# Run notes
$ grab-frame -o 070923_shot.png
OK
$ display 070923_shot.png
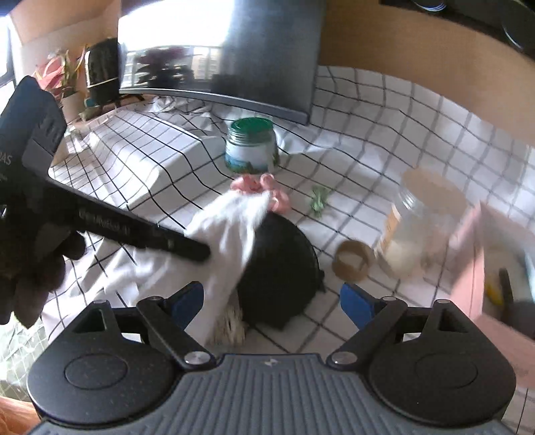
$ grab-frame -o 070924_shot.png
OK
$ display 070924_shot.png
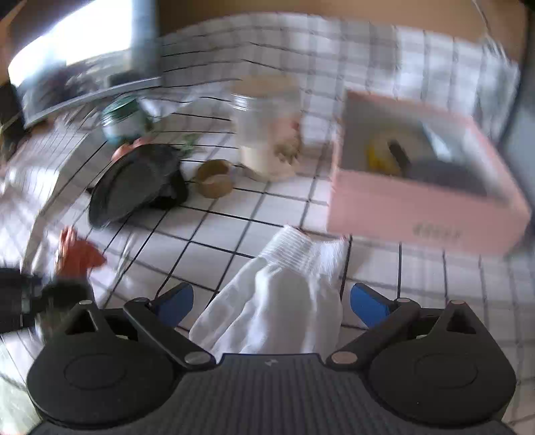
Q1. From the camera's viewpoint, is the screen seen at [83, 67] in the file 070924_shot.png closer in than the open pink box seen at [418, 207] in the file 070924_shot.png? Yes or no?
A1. No

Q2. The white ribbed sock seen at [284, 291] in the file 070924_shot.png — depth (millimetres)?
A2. 190 millimetres

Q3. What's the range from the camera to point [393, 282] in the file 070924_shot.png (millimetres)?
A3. 193 millimetres

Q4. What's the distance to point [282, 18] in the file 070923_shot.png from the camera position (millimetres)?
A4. 264 millimetres

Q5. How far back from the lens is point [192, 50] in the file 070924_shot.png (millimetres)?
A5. 371 millimetres

